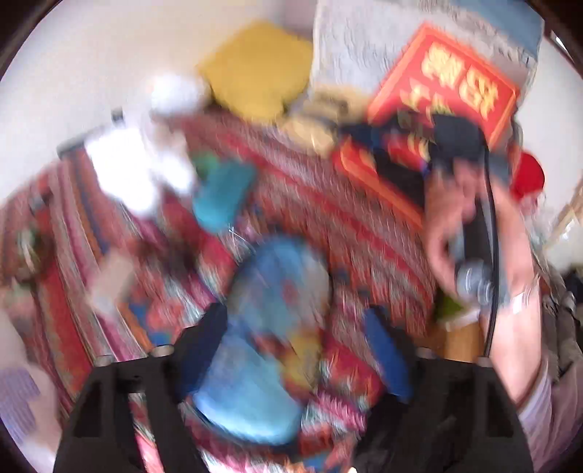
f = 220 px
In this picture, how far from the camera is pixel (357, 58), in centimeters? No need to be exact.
Roughly 47 cm.
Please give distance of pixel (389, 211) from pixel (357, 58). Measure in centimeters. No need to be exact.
Roughly 49 cm.
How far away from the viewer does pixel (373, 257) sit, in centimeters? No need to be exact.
Roughly 33 cm.
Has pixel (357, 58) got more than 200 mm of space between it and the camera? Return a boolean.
True
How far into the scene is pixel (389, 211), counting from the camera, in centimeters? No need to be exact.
Roughly 43 cm.
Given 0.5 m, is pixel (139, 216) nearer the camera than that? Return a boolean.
True
